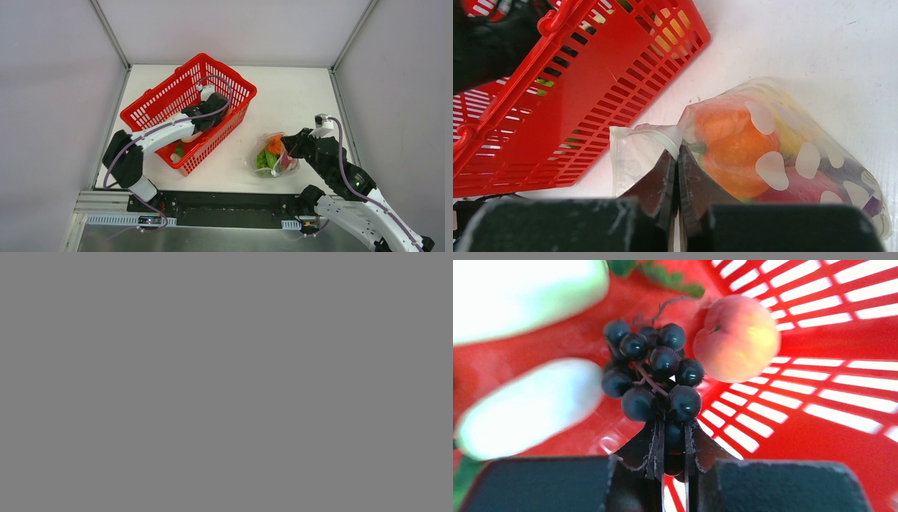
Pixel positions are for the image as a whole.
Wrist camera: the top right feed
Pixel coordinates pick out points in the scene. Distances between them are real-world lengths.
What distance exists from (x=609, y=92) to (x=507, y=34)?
0.461 feet

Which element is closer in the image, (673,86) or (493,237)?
(493,237)

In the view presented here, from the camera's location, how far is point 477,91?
20.69 inches

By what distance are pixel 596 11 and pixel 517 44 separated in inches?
3.59

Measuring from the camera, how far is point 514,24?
290 millimetres

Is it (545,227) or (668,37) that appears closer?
(545,227)

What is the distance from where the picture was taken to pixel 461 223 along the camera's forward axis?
18.69 inches

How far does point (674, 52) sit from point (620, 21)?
11.5 centimetres

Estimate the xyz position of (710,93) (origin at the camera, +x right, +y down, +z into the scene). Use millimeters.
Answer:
(54, -51, 426)

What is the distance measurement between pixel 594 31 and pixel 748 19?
0.808ft

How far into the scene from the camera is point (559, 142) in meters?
0.396

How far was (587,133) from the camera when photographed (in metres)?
0.425

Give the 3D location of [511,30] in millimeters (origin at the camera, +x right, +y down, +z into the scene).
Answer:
(-174, -102, 285)

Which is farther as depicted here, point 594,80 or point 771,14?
point 771,14

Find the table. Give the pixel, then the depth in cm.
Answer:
[853,41], 34.2 cm

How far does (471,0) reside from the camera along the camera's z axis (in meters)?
0.445

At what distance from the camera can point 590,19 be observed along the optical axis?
0.927 feet

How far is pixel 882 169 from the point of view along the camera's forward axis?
11.68 inches

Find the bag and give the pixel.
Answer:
(802, 160)
